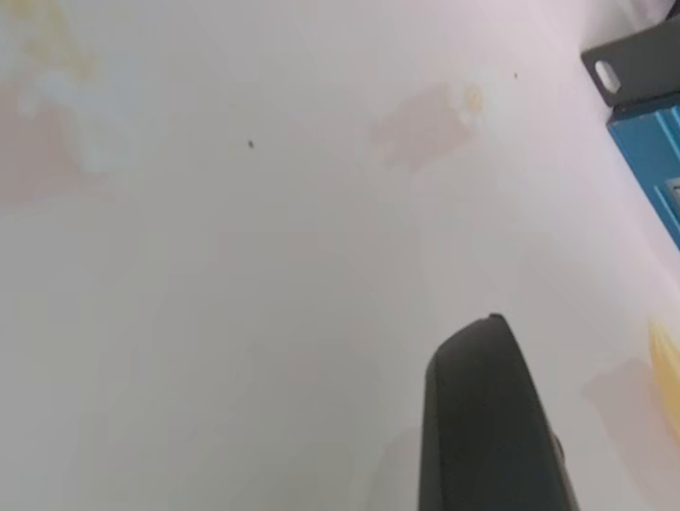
What's the distance to point <347, 19> from the camera position, in meters? Leave out the unit.
0.156
What's the distance to point <654, 99> from the camera position, in meters? Leave out the unit.
0.180
What's the distance to point <648, 39> from the camera position, in meters? Leave out the unit.
0.170
